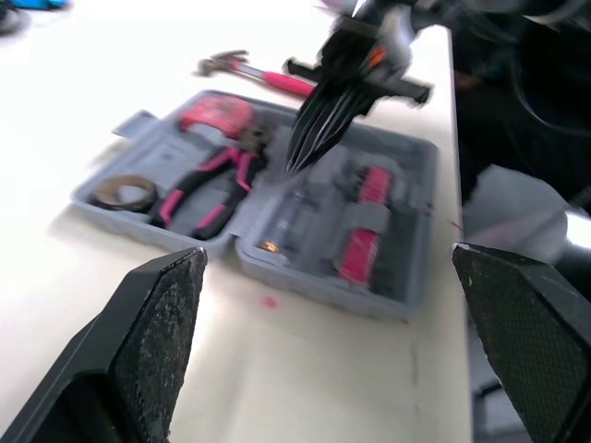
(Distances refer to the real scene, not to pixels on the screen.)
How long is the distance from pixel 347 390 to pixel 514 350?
0.123 metres

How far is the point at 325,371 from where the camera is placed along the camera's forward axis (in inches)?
7.35

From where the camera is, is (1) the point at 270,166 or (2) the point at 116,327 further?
(1) the point at 270,166

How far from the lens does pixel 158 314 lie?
0.069m

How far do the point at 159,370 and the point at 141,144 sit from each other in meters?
0.262

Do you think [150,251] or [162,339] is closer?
[162,339]

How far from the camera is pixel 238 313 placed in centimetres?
20.5

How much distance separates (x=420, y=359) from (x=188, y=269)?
6.07 inches

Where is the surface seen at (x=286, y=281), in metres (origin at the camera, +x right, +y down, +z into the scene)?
(-0.007, 0.035, 0.215)

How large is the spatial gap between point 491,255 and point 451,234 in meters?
0.196

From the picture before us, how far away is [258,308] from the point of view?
20.8 centimetres

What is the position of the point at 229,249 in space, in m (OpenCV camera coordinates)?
(-0.044, 0.018, 0.235)

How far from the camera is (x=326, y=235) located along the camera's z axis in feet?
0.793

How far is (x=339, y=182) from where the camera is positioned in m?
0.281

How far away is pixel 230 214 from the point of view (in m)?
0.242

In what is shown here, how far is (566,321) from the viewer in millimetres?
61

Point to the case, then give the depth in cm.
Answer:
[388, 269], 22.7 cm

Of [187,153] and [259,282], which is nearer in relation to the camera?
[259,282]
